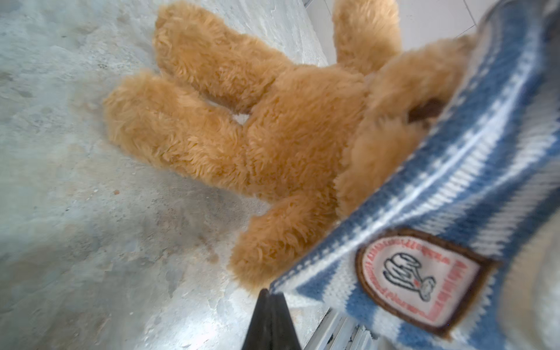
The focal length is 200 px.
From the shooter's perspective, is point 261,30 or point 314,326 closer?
point 314,326

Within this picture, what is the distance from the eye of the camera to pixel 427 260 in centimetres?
6.6

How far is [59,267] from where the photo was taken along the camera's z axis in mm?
122

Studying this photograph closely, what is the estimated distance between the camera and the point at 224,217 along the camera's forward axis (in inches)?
8.21

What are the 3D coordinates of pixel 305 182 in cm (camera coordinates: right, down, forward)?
(1.9, -0.2, 10.5)

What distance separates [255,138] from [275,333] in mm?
88

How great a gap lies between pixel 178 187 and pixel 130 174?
3.8 cm

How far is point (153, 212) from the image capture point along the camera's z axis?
166 millimetres

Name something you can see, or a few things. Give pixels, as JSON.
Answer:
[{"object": "badge", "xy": [418, 281]}]

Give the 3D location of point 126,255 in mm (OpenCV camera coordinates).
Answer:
(-107, 48, 146)

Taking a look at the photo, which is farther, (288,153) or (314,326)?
(314,326)

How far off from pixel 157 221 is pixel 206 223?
4.3cm

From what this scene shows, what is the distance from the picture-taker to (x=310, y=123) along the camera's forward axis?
102 millimetres

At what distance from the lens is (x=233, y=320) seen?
183 mm

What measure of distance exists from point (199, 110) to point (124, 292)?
5.12 inches

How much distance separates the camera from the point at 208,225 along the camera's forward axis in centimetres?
19.5

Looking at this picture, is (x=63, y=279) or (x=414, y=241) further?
(x=63, y=279)

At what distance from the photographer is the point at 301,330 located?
0.23m
